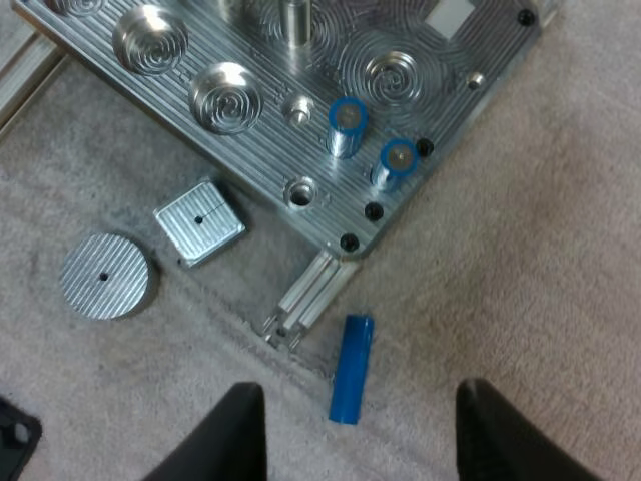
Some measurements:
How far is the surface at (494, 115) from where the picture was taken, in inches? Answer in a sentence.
The camera is separated from the surface at (494, 115) by 15.7 in.
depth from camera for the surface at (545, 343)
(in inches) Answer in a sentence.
In this image, the depth of the surface at (545, 343) is roughly 15.3 in.
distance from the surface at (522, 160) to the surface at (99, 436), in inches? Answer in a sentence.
The surface at (99, 436) lies at a distance from the surface at (522, 160) of about 12.4 in.
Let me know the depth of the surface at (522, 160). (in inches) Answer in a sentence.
Measured from the camera, the surface at (522, 160) is 15.7 in away.
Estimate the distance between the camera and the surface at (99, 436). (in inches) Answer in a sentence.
The surface at (99, 436) appears at a camera distance of 14.6 in.
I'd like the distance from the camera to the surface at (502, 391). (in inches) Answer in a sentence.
The camera is separated from the surface at (502, 391) by 15.2 in.
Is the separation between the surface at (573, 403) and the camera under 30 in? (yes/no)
yes
